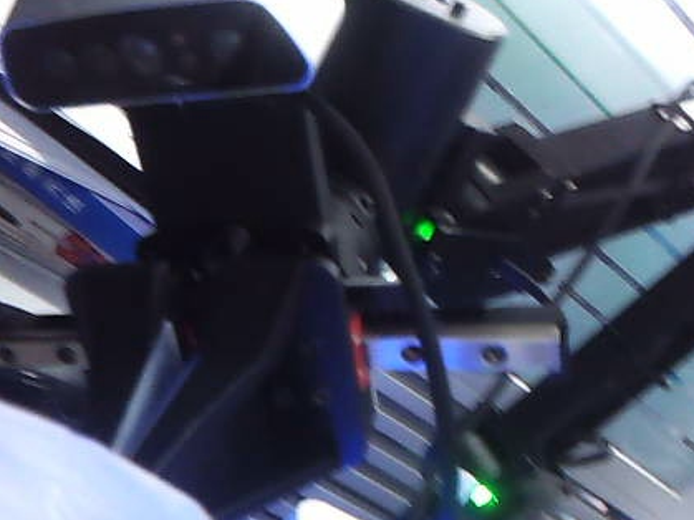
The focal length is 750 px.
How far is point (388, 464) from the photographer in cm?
104.7

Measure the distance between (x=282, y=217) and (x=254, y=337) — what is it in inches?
1.60

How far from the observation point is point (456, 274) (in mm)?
294

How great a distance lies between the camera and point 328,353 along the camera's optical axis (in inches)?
7.17

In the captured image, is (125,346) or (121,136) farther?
(121,136)

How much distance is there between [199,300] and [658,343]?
1.129 ft

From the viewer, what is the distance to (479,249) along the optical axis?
11.58 inches

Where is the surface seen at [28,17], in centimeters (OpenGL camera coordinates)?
(-6.6, 5.0, -15.7)

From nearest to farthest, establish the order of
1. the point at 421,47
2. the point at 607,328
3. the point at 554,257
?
the point at 421,47 < the point at 554,257 < the point at 607,328

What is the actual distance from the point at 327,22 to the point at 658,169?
0.221m

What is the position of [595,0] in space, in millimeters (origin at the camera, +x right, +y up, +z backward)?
(256, 267, -794)

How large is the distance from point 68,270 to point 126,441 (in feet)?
1.327

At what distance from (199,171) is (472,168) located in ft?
0.429

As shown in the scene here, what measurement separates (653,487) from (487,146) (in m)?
1.025

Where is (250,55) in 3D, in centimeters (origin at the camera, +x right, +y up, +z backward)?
(-1.9, 4.1, -15.3)

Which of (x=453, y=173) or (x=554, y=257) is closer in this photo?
(x=453, y=173)

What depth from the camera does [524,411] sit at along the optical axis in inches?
19.06

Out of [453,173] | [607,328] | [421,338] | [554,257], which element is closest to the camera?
[421,338]

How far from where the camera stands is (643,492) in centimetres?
115.1

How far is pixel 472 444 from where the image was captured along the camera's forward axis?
0.485m

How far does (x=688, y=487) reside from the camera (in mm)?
1164

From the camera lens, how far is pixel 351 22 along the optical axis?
0.238 metres

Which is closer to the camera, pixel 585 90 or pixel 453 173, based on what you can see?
pixel 453 173
